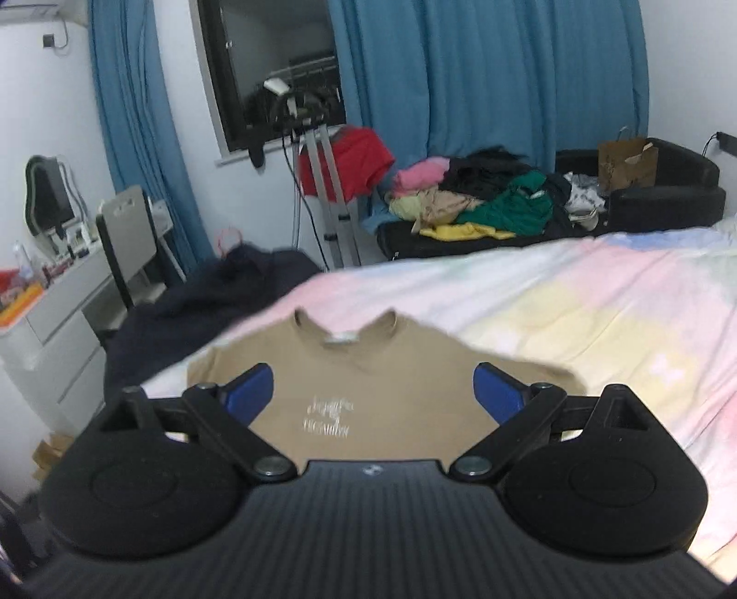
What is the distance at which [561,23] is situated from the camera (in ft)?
3.675

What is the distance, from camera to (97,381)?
1.036 metres

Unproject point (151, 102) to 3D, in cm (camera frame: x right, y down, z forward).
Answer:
(-128.6, -107.0, 144.7)

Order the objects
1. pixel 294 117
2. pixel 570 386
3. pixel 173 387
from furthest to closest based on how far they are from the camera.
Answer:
1. pixel 294 117
2. pixel 173 387
3. pixel 570 386

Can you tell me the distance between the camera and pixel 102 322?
4.459 ft

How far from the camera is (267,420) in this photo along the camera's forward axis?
43.9cm

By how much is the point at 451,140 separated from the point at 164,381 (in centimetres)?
152.5

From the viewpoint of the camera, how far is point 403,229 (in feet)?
4.496

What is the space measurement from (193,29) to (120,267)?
1.376 meters

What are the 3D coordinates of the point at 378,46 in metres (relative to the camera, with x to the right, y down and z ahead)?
(0.020, -1.098, 1.271)

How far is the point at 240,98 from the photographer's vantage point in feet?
5.388

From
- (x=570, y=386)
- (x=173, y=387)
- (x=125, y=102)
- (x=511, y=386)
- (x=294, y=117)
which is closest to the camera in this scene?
(x=511, y=386)

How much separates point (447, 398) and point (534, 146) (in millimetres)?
1583

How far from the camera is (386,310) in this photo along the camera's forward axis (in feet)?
1.850

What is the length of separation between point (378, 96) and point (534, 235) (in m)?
0.929

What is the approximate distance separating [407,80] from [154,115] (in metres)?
1.434

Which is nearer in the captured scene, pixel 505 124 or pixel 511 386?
pixel 511 386

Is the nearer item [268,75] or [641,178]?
[641,178]

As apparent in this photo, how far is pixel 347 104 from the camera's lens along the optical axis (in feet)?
4.625

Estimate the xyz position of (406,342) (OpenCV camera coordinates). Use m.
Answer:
(0.047, 0.079, 0.495)

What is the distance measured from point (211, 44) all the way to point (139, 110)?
0.564m

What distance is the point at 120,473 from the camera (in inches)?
1.73

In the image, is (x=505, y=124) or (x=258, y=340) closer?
(x=258, y=340)
